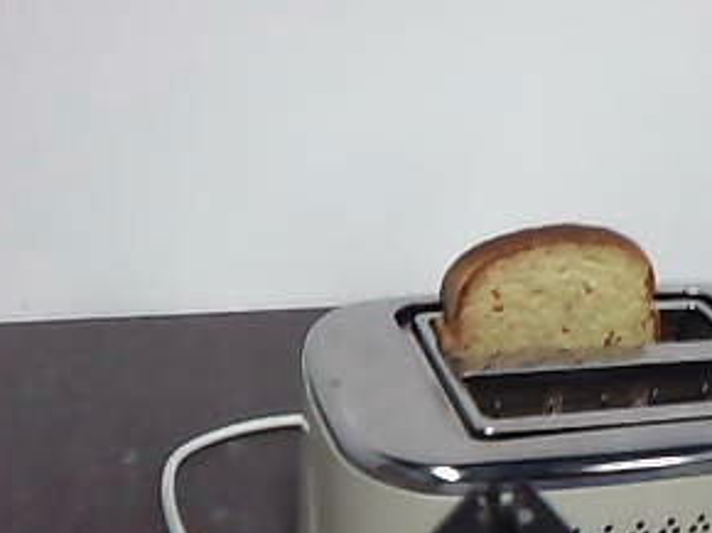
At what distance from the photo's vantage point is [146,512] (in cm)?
67.1

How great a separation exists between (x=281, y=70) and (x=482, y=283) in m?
0.409

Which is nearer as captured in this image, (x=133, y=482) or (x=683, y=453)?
(x=683, y=453)

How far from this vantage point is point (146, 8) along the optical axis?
0.812 metres

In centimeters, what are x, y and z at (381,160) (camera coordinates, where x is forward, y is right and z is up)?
(89.1, 2.1, 8.4)

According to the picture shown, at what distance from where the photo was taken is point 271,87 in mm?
851

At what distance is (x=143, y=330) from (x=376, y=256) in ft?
0.629

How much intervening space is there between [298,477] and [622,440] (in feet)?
1.081

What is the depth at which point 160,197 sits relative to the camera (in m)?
0.870

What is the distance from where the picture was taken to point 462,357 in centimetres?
47.5

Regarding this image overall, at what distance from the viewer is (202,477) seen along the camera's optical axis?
703 mm

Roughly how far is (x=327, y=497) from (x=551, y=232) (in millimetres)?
151

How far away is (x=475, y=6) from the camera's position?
854 millimetres

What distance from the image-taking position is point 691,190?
0.956m

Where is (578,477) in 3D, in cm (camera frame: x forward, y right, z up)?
(40.3, 8.1, -7.8)

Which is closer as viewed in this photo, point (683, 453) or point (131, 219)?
point (683, 453)

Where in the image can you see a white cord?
(173,514)

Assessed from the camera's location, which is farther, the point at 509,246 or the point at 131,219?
the point at 131,219
